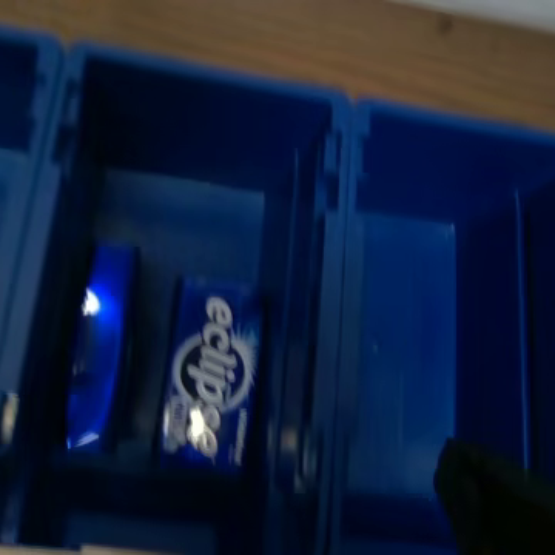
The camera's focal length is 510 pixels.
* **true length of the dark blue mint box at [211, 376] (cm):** 7.4
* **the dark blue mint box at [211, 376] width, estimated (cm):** 3.6
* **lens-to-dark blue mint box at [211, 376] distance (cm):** 20.4
